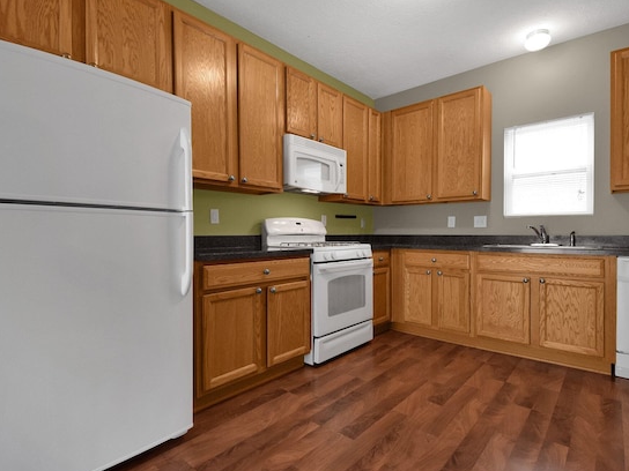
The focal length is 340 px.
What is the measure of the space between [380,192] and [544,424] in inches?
105

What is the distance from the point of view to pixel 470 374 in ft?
8.08

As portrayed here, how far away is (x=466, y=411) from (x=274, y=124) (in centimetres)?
238

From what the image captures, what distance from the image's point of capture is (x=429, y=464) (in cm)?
151

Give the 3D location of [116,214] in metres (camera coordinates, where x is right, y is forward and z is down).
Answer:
(-0.82, 1.44, -0.09)

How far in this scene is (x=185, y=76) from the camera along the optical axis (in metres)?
2.18

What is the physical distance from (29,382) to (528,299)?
3.11 meters

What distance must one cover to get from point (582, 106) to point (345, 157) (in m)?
2.11

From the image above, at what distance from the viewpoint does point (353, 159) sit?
3570 millimetres

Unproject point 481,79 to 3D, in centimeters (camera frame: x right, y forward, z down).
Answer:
(170, 341, -159)

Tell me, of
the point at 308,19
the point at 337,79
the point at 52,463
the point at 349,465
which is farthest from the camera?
the point at 337,79

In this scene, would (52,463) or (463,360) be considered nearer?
(52,463)

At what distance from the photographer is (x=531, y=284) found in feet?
8.86

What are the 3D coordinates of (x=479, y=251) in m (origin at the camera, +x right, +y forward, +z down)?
(1.45, 2.95, 0.14)

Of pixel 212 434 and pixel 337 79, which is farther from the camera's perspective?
pixel 337 79

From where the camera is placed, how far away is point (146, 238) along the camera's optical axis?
1530 millimetres

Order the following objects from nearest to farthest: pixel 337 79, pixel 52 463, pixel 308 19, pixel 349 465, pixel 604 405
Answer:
pixel 52 463 → pixel 349 465 → pixel 604 405 → pixel 308 19 → pixel 337 79

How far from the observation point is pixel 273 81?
8.92 feet

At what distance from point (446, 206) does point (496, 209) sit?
1.66ft

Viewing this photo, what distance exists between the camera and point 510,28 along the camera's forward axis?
2724 millimetres

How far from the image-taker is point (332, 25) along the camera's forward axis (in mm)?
2759

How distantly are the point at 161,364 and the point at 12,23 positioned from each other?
1708mm

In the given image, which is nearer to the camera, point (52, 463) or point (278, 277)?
point (52, 463)
